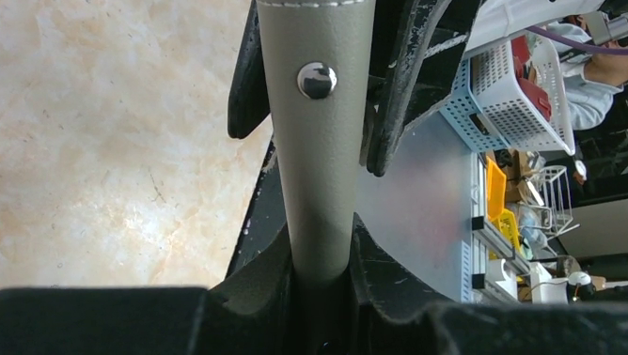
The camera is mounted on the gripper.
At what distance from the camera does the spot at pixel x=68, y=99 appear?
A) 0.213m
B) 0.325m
B
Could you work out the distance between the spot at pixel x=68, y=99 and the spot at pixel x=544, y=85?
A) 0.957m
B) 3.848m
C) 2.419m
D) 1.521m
A
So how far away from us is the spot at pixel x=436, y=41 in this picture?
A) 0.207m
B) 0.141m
B
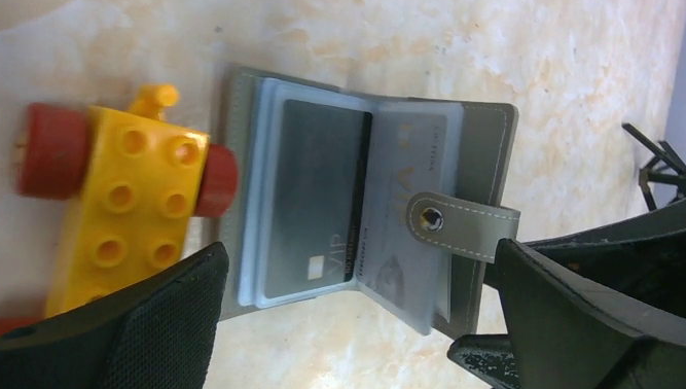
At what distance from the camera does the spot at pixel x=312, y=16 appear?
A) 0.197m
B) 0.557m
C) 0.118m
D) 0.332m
A
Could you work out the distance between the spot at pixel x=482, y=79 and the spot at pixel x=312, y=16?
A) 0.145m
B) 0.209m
A
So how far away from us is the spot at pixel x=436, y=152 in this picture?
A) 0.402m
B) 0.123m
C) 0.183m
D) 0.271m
C
